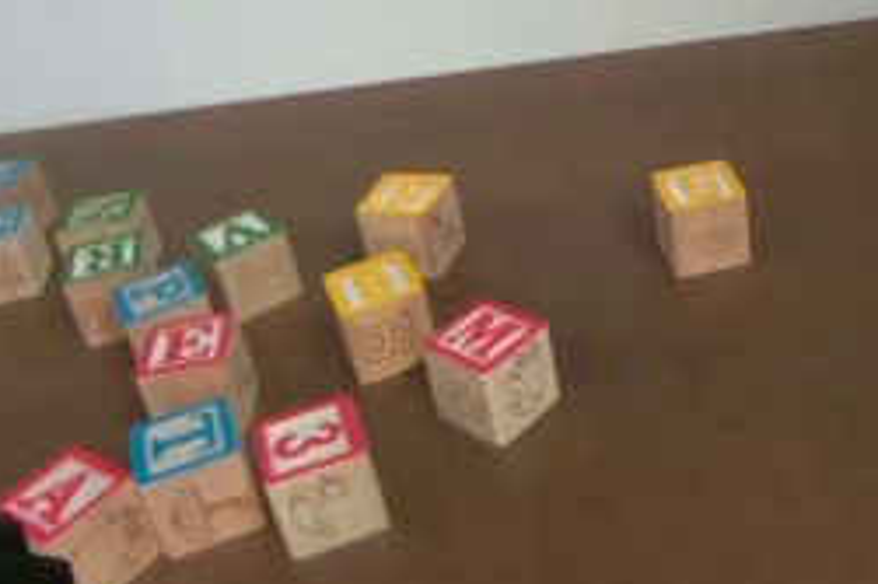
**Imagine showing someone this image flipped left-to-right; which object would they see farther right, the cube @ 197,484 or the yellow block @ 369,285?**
the cube

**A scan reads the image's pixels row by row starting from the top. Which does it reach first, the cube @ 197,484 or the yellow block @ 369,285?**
the yellow block

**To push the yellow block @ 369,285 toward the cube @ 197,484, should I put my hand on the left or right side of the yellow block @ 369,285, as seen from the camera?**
right

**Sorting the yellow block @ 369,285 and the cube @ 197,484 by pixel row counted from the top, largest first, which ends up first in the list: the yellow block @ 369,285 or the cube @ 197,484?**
the cube

